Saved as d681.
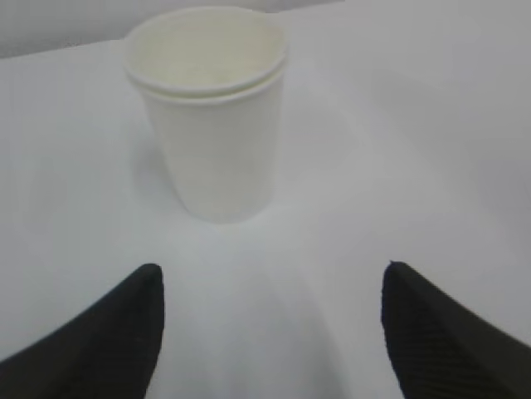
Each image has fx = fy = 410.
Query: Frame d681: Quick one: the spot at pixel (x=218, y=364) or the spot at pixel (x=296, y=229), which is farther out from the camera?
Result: The spot at pixel (x=296, y=229).
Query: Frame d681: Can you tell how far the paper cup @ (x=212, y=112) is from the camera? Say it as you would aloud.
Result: One hundred forty-nine millimetres.
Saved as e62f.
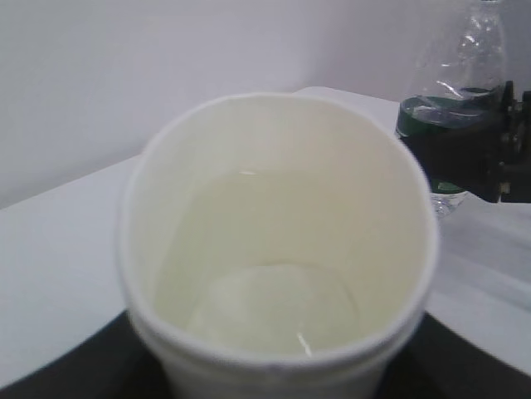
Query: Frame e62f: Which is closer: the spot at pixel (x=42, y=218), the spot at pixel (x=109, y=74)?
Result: The spot at pixel (x=42, y=218).
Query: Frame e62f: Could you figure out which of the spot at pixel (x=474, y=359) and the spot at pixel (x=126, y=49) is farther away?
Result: The spot at pixel (x=126, y=49).
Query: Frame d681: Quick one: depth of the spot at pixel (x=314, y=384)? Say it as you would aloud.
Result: One hundred fifty-two millimetres.
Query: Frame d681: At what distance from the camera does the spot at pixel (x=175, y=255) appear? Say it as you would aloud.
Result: One hundred ninety-six millimetres.
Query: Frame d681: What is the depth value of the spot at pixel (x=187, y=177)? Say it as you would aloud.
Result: One hundred eighty-five millimetres.
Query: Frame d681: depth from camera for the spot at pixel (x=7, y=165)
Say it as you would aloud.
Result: Two hundred forty-five millimetres.
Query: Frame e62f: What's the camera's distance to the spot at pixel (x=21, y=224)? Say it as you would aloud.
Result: Three hundred eighteen millimetres.
